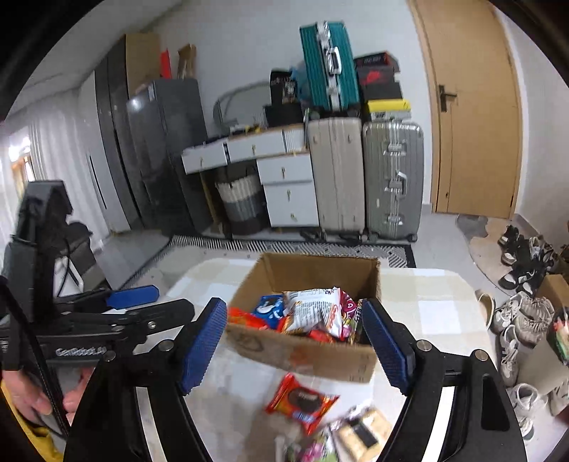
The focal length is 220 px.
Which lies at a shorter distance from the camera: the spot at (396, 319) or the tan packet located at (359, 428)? tan packet located at (359, 428)
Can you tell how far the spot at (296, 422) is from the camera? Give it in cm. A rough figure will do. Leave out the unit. 21
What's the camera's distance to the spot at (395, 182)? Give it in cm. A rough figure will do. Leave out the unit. 106
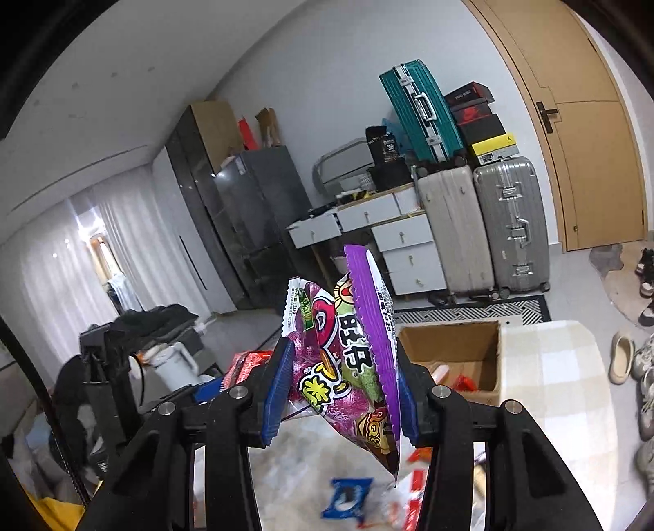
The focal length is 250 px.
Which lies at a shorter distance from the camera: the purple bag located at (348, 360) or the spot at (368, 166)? purple bag located at (348, 360)
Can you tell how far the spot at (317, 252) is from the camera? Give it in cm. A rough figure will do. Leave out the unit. 184
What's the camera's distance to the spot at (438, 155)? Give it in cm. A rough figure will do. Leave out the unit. 110
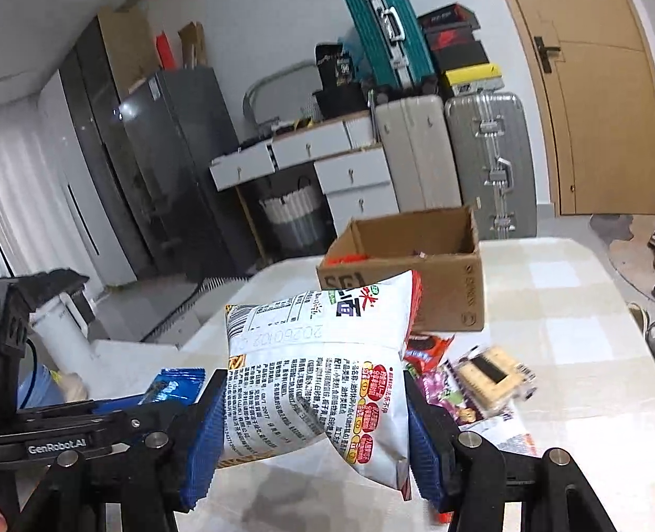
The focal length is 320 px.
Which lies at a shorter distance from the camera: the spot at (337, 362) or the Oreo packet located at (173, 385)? spot at (337, 362)
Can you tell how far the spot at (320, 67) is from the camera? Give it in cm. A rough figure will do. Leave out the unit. 130
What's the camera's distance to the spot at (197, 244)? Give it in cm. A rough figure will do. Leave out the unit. 204
